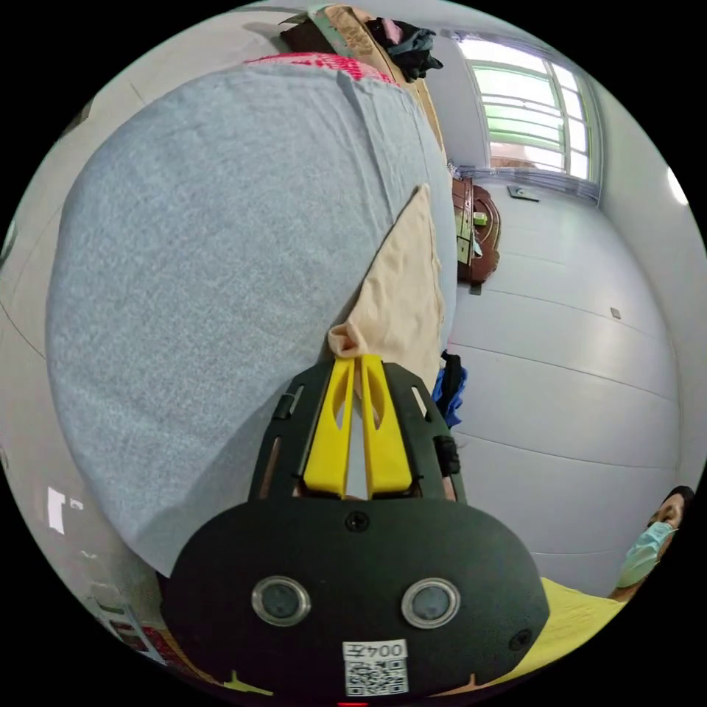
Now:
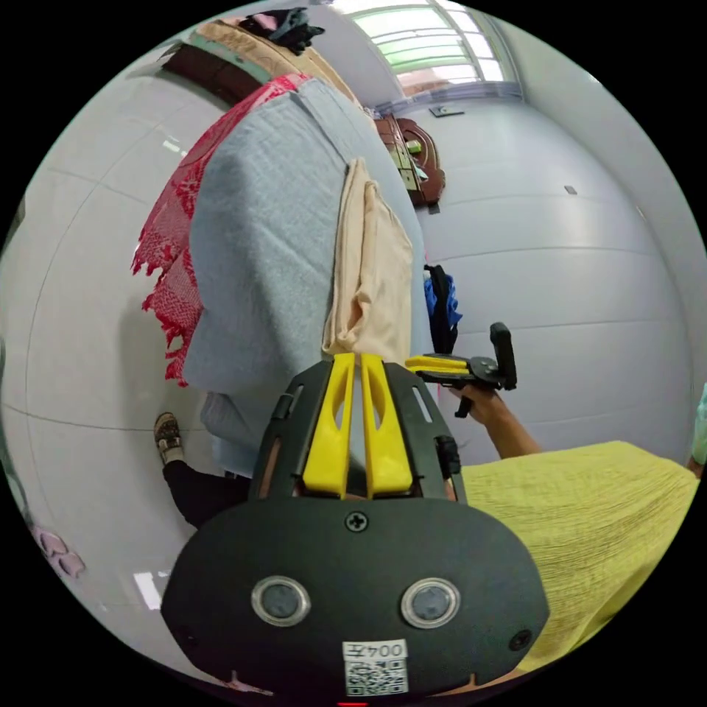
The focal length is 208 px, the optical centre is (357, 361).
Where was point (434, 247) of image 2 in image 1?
[461, 330]
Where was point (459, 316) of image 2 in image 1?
[457, 421]
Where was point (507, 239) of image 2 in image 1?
[536, 348]
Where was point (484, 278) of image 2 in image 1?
[499, 381]
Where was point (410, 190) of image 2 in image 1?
[460, 261]
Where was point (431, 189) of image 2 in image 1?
[481, 269]
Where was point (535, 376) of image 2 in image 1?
[508, 499]
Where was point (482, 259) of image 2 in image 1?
[504, 360]
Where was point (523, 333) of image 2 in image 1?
[514, 452]
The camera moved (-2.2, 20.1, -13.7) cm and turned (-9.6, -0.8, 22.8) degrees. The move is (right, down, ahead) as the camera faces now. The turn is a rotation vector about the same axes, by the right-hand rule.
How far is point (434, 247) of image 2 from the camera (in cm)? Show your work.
Match in image 1: (461, 330)
Lens distortion: too large to triangulate
Depth by eye ≈ 190.4 cm
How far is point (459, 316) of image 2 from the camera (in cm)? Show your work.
Match in image 1: (457, 421)
Lens distortion: too large to triangulate
Depth by eye ≈ 122.5 cm
